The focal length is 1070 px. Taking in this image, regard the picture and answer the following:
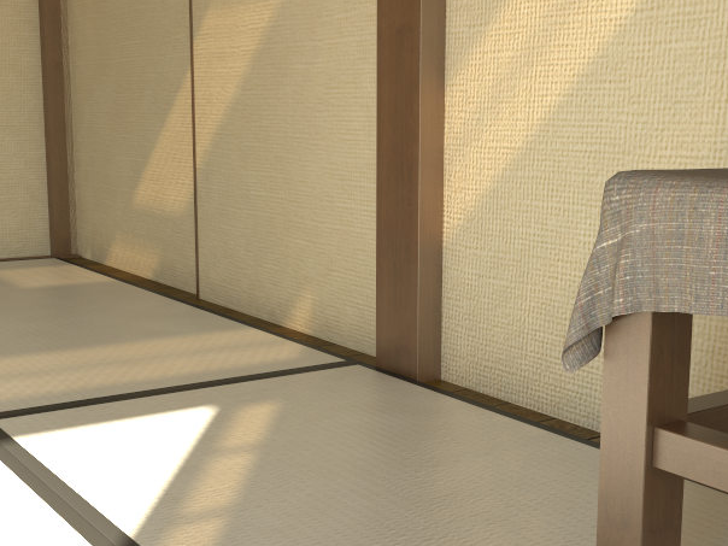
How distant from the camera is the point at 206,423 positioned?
2313 mm

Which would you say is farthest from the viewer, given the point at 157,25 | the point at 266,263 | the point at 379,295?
the point at 157,25

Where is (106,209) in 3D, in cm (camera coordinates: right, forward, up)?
(-111, 473, 28)

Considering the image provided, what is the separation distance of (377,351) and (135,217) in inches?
76.6

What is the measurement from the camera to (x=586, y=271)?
4.31 ft

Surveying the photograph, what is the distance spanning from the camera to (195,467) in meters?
2.03

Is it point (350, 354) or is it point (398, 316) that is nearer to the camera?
point (398, 316)

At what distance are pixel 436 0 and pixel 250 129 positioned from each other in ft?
3.58

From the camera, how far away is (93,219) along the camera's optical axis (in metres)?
4.88

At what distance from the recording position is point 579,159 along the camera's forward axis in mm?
2252

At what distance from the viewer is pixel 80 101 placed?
4900 millimetres

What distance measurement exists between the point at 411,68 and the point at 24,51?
2877 millimetres

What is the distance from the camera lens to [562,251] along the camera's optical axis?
2316 millimetres

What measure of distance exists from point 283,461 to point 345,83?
4.27ft

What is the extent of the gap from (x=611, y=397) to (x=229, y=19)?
8.40 feet

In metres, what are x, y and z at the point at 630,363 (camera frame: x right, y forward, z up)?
(0.33, 1.29, -0.11)

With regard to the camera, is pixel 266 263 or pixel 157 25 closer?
pixel 266 263

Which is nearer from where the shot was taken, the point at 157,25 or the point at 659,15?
the point at 659,15

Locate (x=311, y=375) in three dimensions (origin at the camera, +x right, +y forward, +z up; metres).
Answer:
(-0.13, 2.73, -0.26)

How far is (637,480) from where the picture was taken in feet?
4.26

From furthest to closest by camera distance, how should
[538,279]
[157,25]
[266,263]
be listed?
[157,25], [266,263], [538,279]

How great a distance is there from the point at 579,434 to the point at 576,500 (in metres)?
0.43

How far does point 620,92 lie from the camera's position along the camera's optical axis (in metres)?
2.14
